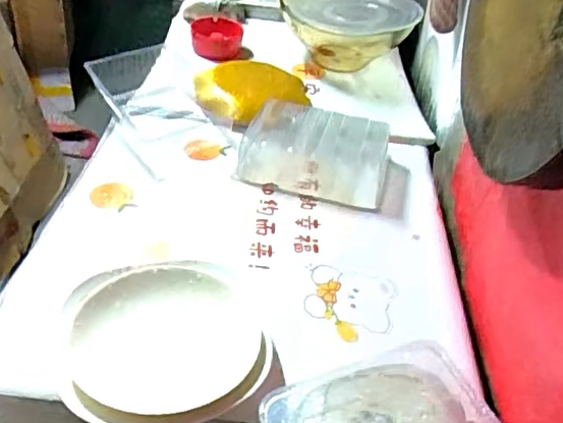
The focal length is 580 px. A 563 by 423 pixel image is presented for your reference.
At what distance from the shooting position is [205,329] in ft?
1.915

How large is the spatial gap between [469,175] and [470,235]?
0.389 ft

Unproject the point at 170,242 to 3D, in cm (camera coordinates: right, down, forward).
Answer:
(-13.4, 3.7, 69.5)

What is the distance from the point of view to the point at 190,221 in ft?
2.367

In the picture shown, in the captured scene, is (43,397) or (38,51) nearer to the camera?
(43,397)

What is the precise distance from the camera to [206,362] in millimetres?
585

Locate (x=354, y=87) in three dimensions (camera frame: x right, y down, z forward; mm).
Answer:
(130, -221, 1024)

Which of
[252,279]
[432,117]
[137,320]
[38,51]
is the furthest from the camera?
[38,51]

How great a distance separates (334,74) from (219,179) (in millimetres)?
374

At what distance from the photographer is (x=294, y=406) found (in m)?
0.467

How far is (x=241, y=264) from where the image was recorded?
0.651 meters

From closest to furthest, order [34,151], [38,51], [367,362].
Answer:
1. [367,362]
2. [34,151]
3. [38,51]

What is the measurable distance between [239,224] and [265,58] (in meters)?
0.456

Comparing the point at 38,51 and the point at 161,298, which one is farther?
the point at 38,51

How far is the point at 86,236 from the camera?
0.684 metres

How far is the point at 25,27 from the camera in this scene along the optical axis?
1.945 metres

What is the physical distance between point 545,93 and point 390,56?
24.91 inches

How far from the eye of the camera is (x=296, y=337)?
598 mm

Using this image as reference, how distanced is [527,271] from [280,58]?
668mm

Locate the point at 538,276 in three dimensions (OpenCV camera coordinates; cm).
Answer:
(22.5, 5.7, 50.7)

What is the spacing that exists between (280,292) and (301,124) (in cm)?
29.0

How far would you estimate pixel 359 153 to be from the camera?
838 mm

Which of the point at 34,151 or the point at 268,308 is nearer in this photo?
the point at 268,308
